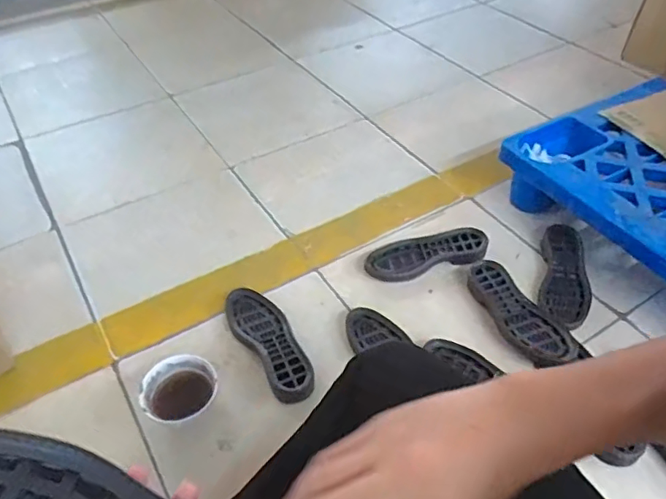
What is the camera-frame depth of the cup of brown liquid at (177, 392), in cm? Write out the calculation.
Edge pixels: (139, 390), (217, 390)
True size parallel to the image plane: about 12.1 cm
Size in the image = 217 - 139 = 78 px
Focal length: about 540 px
Distance = focal length * true size / size in the image = 540 * 12.1 / 78 = 83.8 cm
